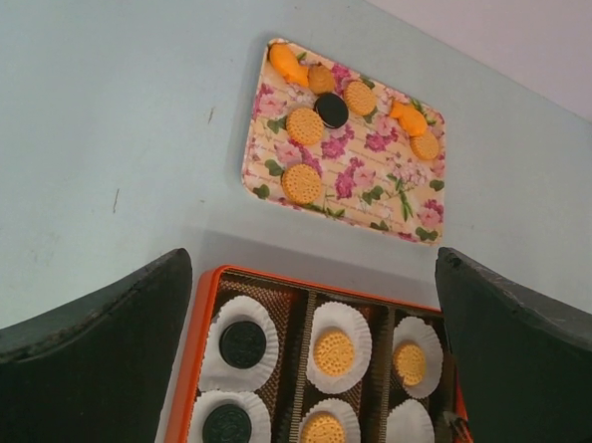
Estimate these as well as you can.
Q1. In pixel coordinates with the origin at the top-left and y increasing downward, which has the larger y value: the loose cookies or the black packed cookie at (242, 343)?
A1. the black packed cookie

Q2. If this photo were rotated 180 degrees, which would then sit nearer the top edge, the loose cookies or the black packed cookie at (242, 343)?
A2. the black packed cookie

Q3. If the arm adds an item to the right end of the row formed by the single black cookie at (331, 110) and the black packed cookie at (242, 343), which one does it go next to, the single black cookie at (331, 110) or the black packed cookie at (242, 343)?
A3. the single black cookie

